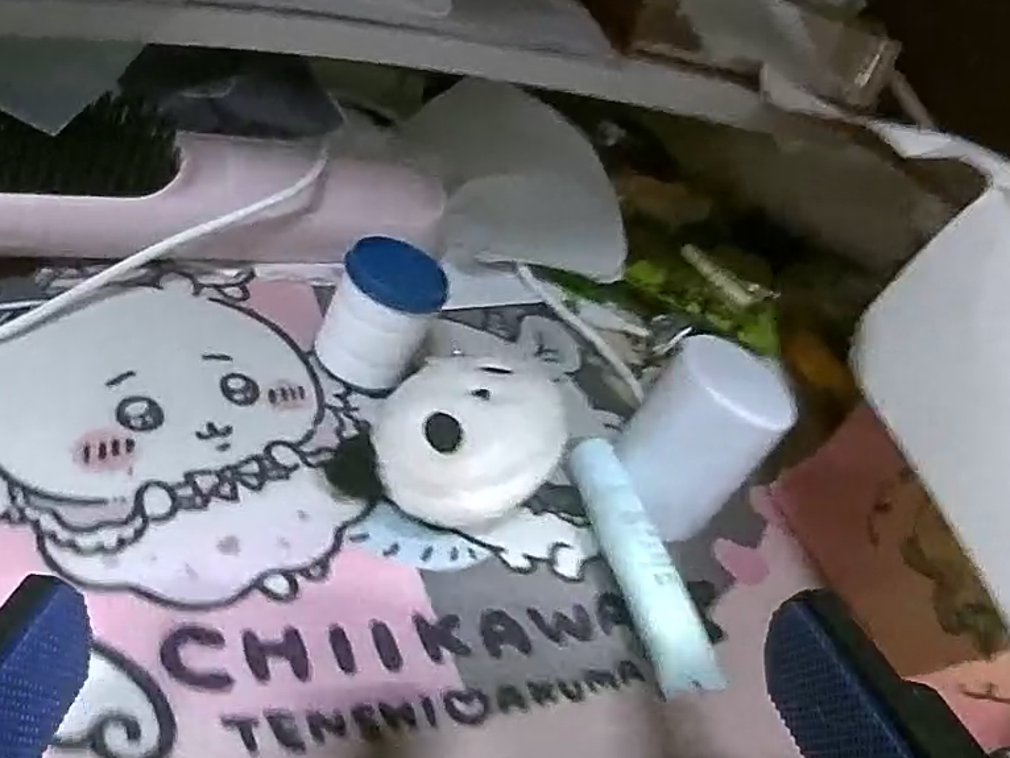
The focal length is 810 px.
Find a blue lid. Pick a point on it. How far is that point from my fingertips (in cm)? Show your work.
Where the fingertips would meet: at (417, 569), depth ≈ 13.1 cm
Blue lid: at (394, 274), depth ≈ 22.1 cm
Ahead = object depth - fingertip depth = 22.1 - 13.1 = 9.0 cm
Right of the fingertips ≈ -0.6 cm
Down from the fingertips ≈ -5.7 cm
Straight-line distance = √(ahead² + right² + down²) = √(9.0² + (-0.6)² + (-5.7)²) = 10.7 cm
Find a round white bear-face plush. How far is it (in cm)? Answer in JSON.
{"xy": [474, 440], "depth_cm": 19.0}
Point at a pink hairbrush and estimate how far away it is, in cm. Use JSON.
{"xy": [129, 190], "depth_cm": 21.7}
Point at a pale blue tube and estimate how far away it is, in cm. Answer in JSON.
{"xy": [652, 572], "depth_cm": 20.3}
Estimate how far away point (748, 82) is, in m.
0.333
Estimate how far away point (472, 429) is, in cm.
19.2
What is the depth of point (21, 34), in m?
0.202
